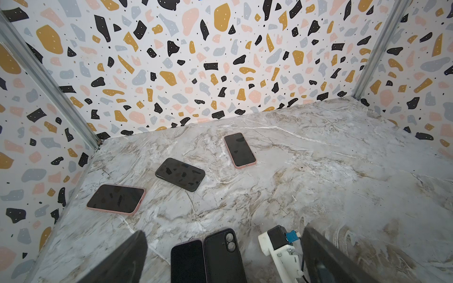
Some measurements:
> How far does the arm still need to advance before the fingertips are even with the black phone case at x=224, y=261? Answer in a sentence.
The remaining forward travel before the fingers are even with the black phone case at x=224, y=261 is 5 inches.
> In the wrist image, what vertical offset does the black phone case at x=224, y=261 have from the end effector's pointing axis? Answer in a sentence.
In the end effector frame, the vertical misalignment between the approach axis and the black phone case at x=224, y=261 is 10 inches down.
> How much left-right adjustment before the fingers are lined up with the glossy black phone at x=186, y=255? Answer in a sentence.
To be in line with the glossy black phone at x=186, y=255, the fingertips should slide 3 inches to the left.
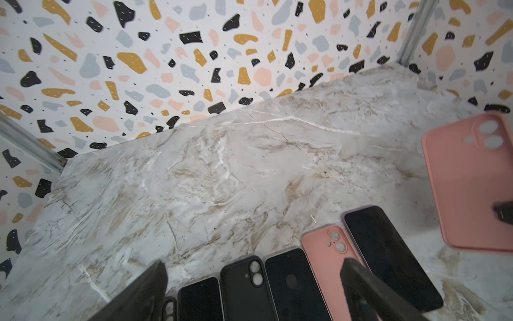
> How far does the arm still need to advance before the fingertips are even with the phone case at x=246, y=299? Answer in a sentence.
The remaining forward travel before the fingers are even with the phone case at x=246, y=299 is 4 inches.
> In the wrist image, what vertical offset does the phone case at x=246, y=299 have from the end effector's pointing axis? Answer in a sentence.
In the end effector frame, the vertical misalignment between the approach axis and the phone case at x=246, y=299 is 8 inches down.
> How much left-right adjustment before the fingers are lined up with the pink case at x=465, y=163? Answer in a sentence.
To be in line with the pink case at x=465, y=163, the fingertips should slide 11 inches to the right.
